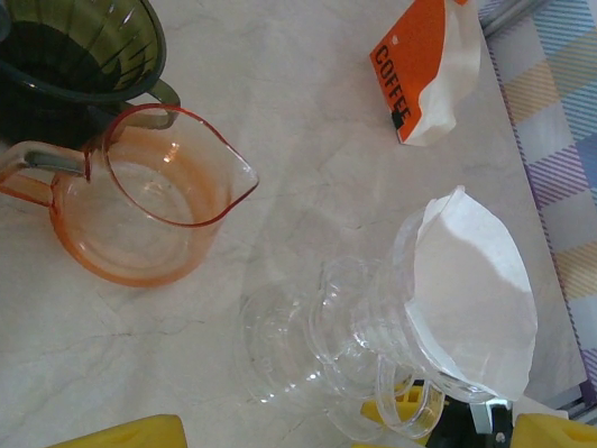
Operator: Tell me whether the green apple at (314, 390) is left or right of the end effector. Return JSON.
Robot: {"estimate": null}
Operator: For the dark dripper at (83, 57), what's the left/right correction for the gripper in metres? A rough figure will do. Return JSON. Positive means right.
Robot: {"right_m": -0.17}
